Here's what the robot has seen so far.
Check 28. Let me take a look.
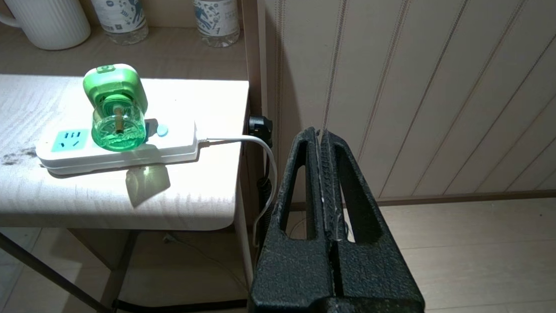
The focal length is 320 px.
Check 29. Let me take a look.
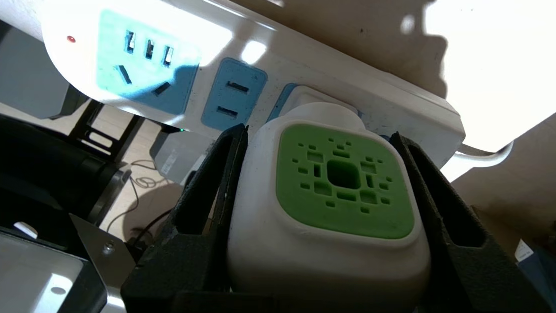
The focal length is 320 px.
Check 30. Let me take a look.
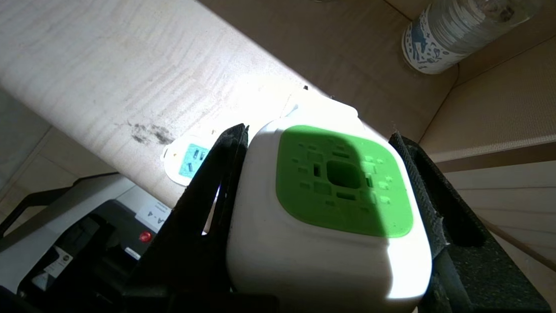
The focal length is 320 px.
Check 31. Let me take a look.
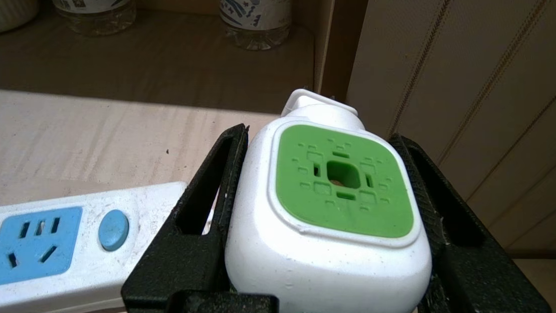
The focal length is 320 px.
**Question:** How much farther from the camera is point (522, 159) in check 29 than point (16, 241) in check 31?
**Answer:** 98.4 centimetres

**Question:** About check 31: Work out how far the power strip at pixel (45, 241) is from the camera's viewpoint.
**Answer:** Roughly 14.2 centimetres

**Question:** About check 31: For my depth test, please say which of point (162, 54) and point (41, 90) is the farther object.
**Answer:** Point (162, 54)

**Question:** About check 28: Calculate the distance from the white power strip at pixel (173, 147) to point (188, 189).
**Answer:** Roughly 5.4 centimetres

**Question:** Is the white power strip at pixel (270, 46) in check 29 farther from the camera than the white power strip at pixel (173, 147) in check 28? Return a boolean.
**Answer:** False

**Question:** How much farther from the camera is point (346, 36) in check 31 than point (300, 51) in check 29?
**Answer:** 5.8 centimetres

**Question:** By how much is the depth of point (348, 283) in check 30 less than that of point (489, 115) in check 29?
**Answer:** 10.5 centimetres

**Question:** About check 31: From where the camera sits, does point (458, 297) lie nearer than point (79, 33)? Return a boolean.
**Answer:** True

